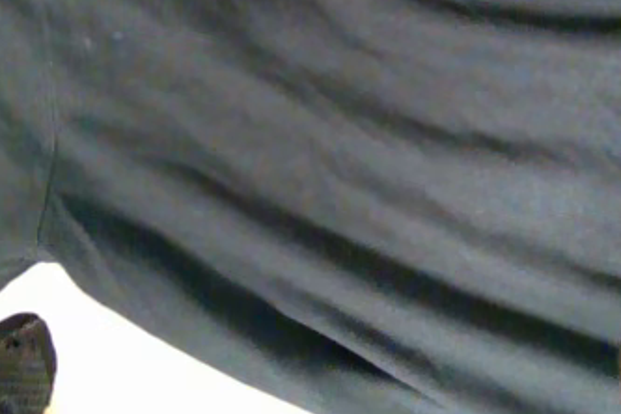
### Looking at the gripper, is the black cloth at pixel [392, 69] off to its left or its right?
Right

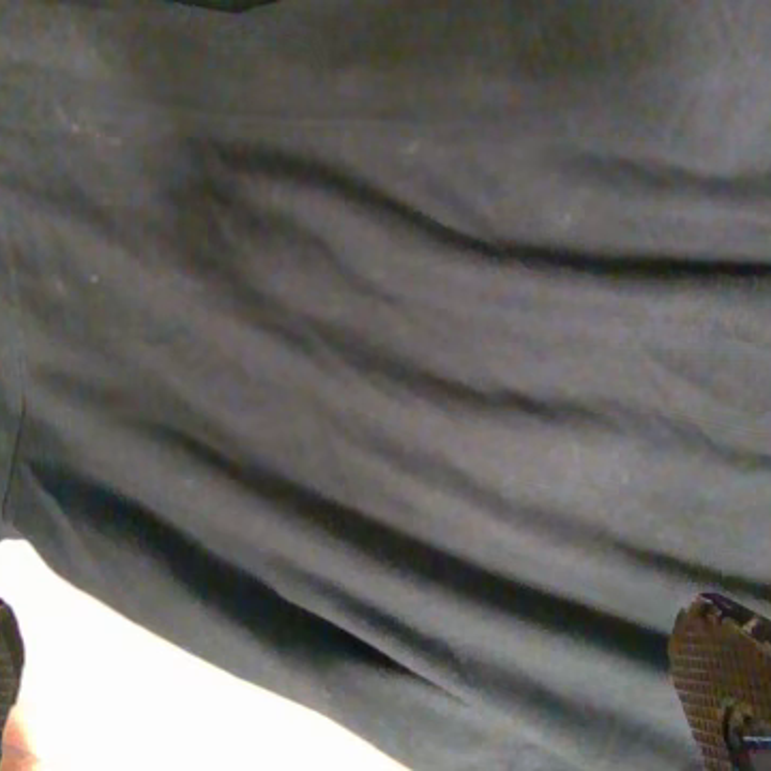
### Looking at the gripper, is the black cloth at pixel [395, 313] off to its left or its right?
Right

